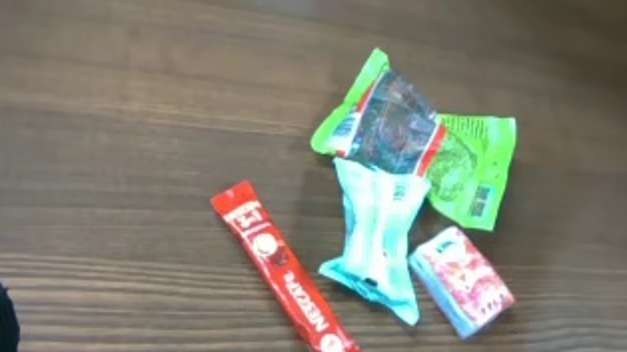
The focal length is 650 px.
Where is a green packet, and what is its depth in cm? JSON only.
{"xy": [384, 131], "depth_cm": 56.3}
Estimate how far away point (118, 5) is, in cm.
58.4
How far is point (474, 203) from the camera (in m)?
0.572
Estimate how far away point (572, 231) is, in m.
0.626
